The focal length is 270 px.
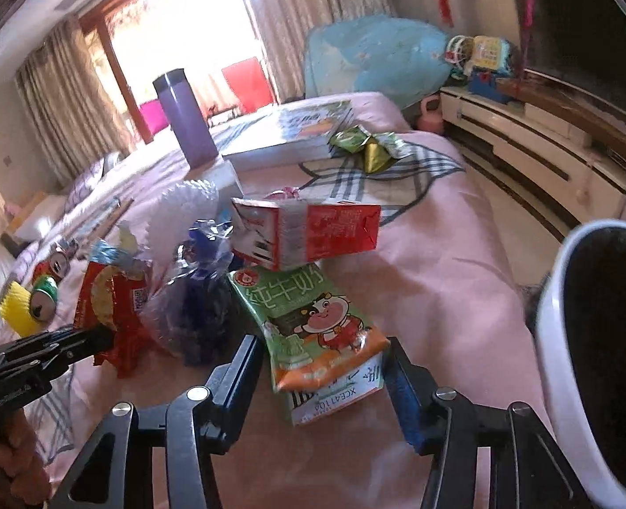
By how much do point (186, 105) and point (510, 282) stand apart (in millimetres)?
505

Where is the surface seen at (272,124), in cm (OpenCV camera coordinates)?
(-6.7, -21.5, 41.1)

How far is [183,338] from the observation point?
0.427 feet

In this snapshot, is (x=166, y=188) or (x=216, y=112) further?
(x=216, y=112)

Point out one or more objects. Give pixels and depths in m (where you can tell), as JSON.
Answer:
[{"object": "black liner", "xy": [600, 366]}, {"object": "green milk carton", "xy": [308, 320], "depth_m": 0.106}]

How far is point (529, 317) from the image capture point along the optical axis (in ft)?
0.350

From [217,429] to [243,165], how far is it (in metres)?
0.343

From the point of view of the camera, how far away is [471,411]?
6.0cm

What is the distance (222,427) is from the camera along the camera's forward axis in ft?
0.205

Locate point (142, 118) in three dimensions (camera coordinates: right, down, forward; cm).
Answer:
(-155.0, -126.6, 190.1)

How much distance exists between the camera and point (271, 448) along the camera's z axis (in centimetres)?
10.5

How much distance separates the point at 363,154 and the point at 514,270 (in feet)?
2.337

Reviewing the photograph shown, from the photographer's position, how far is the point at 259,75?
283.6 cm

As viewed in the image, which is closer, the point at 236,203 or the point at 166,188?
the point at 236,203

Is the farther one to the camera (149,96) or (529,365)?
(149,96)

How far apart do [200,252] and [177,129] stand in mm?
384

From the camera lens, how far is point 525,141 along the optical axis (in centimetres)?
76.6

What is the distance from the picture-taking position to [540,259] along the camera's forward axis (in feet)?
2.138
